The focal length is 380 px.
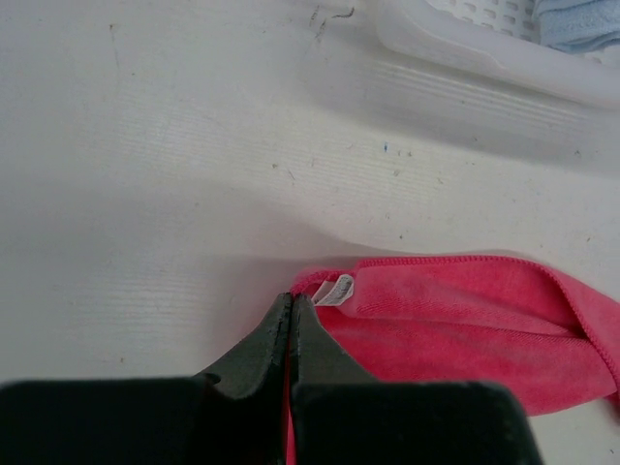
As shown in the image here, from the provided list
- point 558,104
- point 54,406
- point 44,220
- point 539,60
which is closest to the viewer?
point 54,406

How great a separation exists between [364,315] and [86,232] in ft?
0.601

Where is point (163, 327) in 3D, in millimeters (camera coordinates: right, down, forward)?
(-99, 60, 243)

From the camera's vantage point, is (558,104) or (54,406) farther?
(558,104)

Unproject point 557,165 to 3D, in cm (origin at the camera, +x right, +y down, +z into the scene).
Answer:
(18.6, -5.4, 28.9)

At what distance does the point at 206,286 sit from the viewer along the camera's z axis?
0.806ft

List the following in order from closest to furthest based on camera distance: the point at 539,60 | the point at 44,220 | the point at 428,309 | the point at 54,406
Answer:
the point at 54,406, the point at 539,60, the point at 44,220, the point at 428,309

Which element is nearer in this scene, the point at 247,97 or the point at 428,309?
the point at 247,97

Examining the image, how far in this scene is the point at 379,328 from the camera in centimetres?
26.2

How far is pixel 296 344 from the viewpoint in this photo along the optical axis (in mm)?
93

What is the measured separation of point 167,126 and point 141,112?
16 millimetres

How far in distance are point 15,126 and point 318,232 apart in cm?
18.9

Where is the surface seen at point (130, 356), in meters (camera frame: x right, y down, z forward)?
(-0.120, 0.077, 0.241)

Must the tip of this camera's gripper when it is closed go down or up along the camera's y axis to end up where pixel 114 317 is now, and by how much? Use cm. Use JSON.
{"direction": "down", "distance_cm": 2.7}

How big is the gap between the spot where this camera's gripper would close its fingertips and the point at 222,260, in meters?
0.111

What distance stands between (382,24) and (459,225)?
146mm

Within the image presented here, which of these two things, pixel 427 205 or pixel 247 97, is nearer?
pixel 247 97

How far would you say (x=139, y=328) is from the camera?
240 mm

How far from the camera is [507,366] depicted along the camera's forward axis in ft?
0.928

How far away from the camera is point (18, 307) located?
0.738ft

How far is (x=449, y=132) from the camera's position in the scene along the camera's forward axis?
0.268m

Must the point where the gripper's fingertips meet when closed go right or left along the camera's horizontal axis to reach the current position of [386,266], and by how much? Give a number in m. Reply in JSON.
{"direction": "right", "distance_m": 0.056}

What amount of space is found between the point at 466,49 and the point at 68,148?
0.221 m

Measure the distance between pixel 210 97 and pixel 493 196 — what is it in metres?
0.211

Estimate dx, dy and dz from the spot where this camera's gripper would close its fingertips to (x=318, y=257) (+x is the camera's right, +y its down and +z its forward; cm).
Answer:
(0.9, -1.0, 11.0)

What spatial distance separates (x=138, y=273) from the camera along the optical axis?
23.6 centimetres

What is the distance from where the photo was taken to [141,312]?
0.239m
